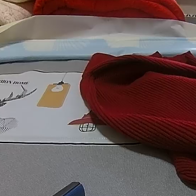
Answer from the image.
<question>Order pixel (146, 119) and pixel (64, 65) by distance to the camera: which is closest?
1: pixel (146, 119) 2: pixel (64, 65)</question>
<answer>1</answer>
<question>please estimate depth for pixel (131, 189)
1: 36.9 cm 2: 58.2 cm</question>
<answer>1</answer>
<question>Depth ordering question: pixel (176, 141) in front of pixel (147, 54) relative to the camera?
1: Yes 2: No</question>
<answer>1</answer>
